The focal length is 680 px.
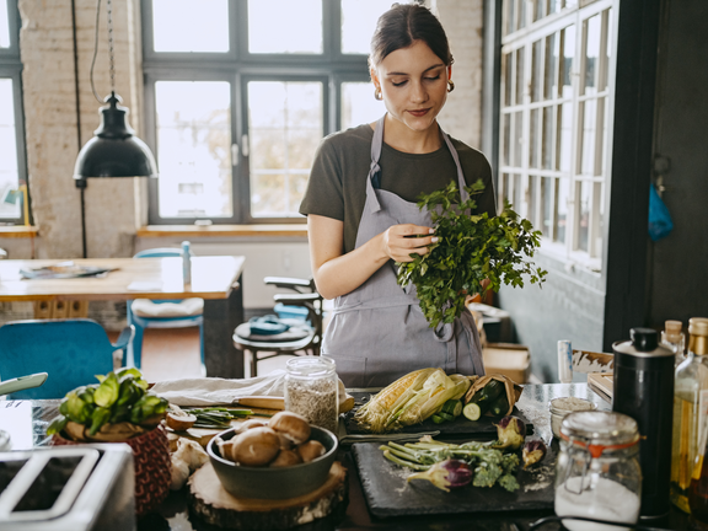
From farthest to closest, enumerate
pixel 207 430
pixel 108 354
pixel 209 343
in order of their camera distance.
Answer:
pixel 209 343 → pixel 108 354 → pixel 207 430

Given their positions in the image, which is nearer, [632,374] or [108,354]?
[632,374]

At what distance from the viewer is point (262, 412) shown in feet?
4.88

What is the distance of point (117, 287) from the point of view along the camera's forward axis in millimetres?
3803

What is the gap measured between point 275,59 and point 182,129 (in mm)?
1048

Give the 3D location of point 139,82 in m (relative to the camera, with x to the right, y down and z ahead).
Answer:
(-1.89, -1.61, 6.06)

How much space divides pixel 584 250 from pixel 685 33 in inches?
52.5

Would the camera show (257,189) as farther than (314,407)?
Yes

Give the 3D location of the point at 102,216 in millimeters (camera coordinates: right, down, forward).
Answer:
(-2161, -418, 5935)

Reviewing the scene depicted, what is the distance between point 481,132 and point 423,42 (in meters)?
4.24

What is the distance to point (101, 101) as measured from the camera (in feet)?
19.0

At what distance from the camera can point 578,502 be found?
3.23ft

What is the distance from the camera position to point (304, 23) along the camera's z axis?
6175 mm

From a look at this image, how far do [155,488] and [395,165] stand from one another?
110cm

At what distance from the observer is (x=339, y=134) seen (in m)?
1.89

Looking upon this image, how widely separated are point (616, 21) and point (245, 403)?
2655 mm

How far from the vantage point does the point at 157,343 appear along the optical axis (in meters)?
5.85

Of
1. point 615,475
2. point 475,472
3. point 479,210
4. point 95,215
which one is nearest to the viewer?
point 615,475

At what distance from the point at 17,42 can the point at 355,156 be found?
532cm

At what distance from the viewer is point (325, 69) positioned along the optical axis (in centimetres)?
615

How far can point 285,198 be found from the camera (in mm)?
6386

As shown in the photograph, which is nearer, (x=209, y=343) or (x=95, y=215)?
(x=209, y=343)

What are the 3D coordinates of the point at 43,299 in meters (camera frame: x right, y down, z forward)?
(-1.62, 0.18, 3.62)
